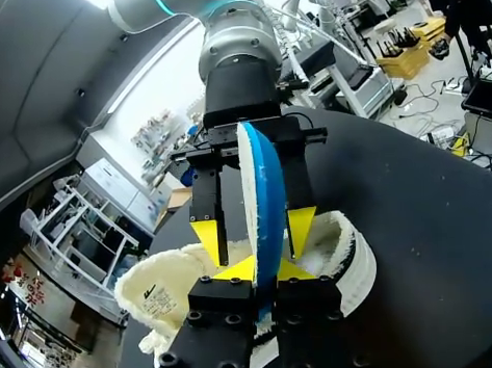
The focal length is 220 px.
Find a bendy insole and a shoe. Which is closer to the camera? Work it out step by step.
Bendy insole: pixel (262, 183), depth: about 7.2 cm
Shoe: pixel (334, 233), depth: about 16.6 cm
Compare the depths: 7.2 < 16.6
Closer: bendy insole
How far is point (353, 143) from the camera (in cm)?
28.9
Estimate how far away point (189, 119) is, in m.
4.453
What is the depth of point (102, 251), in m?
2.396
